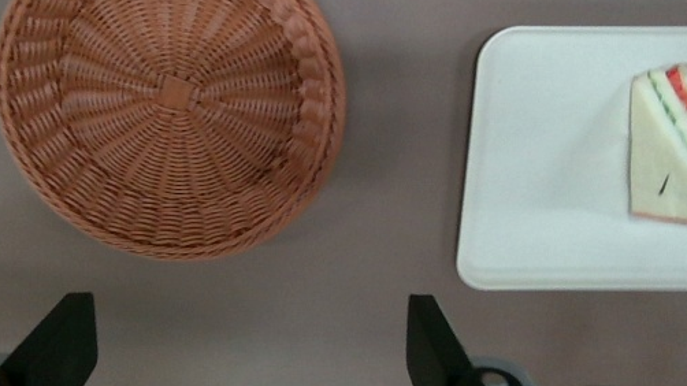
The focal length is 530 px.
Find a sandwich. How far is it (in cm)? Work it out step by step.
Pixel: (679, 149)
Edges: (678, 63), (678, 223)
Apparent size = 223 − 63 = 160 px
Actual size ≈ 15.3 cm
Depth = focal length × actual size / apparent size = 530 × 15.3 / 160 = 50.7 cm
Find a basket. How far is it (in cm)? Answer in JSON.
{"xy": [169, 84], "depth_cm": 47.7}
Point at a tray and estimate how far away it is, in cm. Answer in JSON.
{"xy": [538, 166], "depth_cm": 50.8}
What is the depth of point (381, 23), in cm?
47.0
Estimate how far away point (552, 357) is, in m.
0.576
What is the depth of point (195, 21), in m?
0.460
